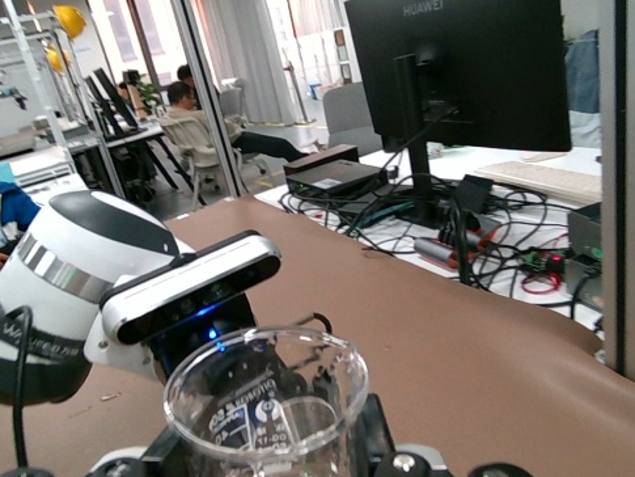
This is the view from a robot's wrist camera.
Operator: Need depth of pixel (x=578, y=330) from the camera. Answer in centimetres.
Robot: about 58.6 centimetres
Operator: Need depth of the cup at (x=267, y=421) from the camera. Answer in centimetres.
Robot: about 15.8 centimetres
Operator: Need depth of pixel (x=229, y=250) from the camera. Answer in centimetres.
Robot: about 32.9 centimetres
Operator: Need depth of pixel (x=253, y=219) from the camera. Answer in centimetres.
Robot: about 127.9 centimetres
